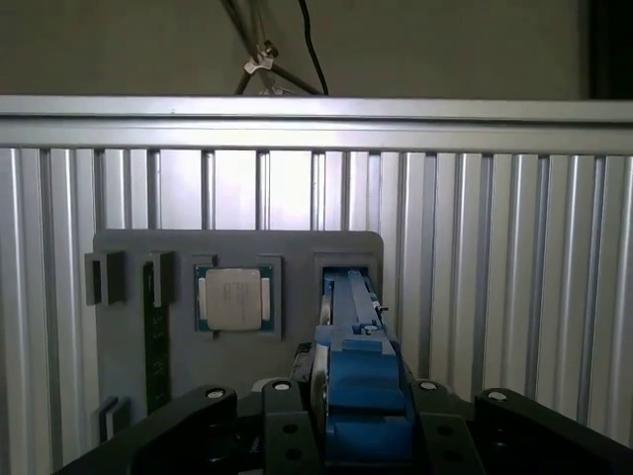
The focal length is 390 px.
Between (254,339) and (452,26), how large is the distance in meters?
1.051

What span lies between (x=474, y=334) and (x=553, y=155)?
0.459 feet

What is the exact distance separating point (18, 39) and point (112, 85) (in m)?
0.288

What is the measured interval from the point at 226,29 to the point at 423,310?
1017 millimetres

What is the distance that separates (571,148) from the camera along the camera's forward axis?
0.272 meters

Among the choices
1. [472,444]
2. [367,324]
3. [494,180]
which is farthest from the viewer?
[494,180]

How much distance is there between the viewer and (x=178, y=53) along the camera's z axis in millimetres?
1032

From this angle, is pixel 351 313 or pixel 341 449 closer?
pixel 341 449

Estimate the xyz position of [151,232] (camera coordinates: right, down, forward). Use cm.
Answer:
(-11.7, -0.5, 27.0)

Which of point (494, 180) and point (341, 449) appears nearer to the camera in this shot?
point (341, 449)

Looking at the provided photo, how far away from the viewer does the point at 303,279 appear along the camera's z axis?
10.67 inches

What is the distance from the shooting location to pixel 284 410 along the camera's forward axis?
0.293ft

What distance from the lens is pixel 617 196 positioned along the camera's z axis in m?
0.274

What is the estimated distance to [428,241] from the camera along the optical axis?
0.279 m

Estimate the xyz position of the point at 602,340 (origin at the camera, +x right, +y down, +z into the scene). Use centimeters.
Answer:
(20.8, 7.4, 28.1)

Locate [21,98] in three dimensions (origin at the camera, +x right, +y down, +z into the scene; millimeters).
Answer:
(-211, -100, 273)

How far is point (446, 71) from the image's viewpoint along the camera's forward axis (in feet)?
3.328

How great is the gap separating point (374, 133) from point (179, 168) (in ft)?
0.461

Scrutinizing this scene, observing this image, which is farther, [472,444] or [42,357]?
[42,357]

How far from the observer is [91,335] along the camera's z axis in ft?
0.935

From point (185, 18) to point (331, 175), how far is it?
1001mm

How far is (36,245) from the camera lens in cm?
28.1

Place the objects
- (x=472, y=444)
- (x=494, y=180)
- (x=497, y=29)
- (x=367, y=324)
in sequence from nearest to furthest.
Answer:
1. (x=472, y=444)
2. (x=367, y=324)
3. (x=494, y=180)
4. (x=497, y=29)
